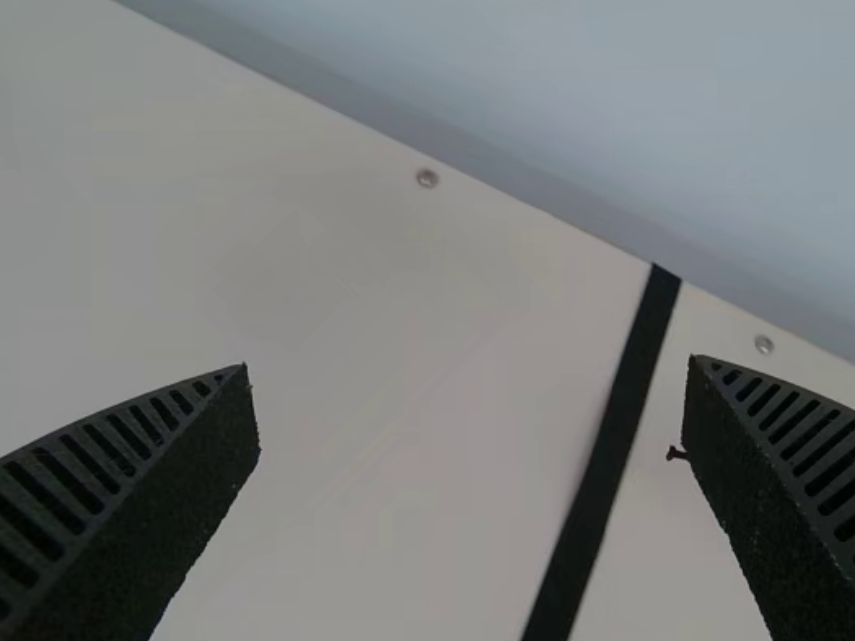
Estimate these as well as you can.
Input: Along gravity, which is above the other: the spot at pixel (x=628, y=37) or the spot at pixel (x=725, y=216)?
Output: the spot at pixel (x=628, y=37)
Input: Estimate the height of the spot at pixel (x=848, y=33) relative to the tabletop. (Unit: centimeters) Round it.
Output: 16 centimeters
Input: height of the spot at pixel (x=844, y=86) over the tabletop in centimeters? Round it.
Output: 14 centimeters
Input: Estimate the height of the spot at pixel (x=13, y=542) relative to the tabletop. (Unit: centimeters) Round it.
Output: 26 centimeters
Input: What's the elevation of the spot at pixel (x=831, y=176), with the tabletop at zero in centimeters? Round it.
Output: 9 centimeters
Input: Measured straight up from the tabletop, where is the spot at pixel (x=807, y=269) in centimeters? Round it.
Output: 2 centimeters
